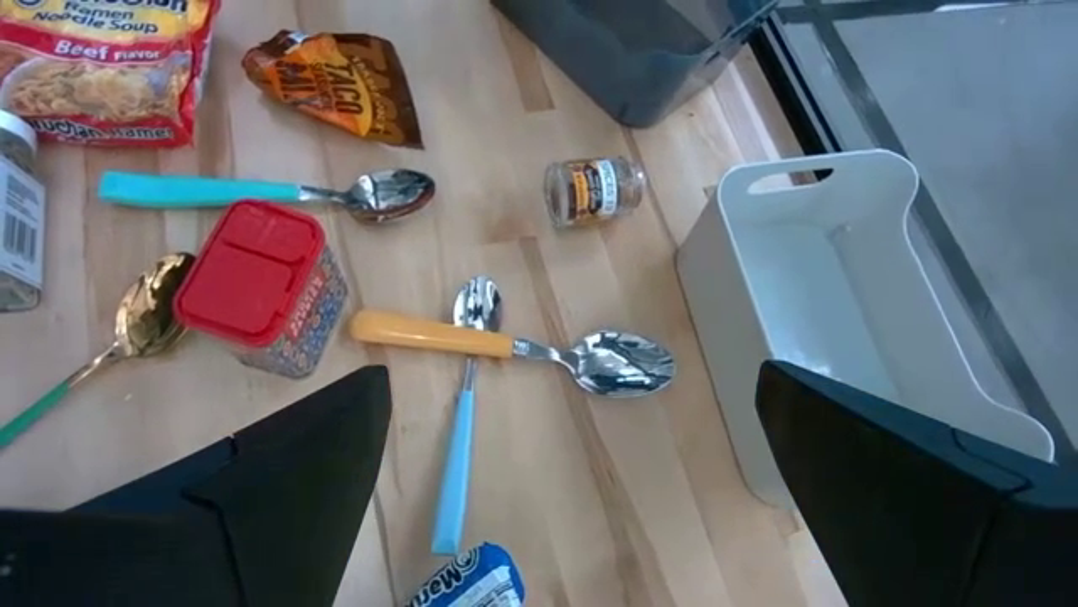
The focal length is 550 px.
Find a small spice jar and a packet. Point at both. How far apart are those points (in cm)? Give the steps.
Small spice jar: at (263, 292), depth ≈ 24.3 cm
Packet: at (327, 73), depth ≈ 33.6 cm
Offset across the image ≈ 13.6 cm
Depth offset = 33.6 - 24.3 = 9.3 cm
Total distance = sqrt(offset across the image^2 + depth offset^2) = sqrt(13.6^2 + 9.3^2) = 16.5 cm
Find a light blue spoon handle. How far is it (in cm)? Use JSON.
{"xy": [140, 191], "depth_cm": 32.1}
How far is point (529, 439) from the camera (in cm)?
31.9
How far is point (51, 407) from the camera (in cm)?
28.6
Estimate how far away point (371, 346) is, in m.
0.323
